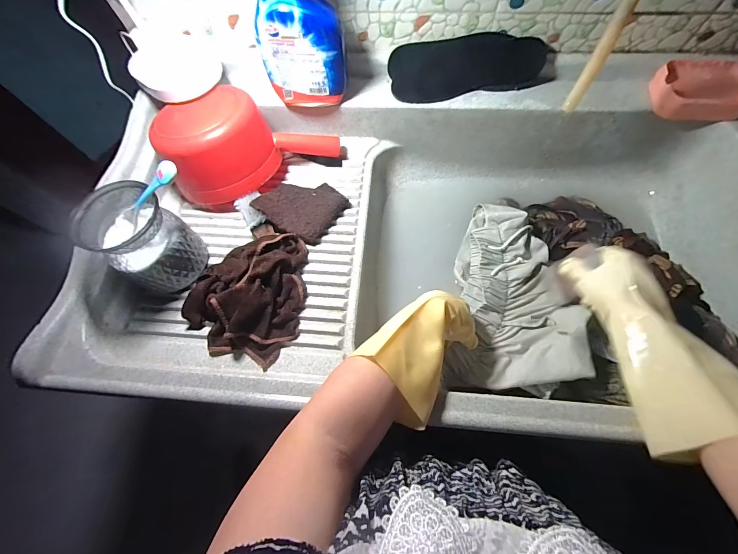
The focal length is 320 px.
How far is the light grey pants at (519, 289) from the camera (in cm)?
51.7
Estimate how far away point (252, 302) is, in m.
0.41
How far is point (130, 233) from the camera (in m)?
0.39
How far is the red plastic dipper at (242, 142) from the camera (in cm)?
50.7
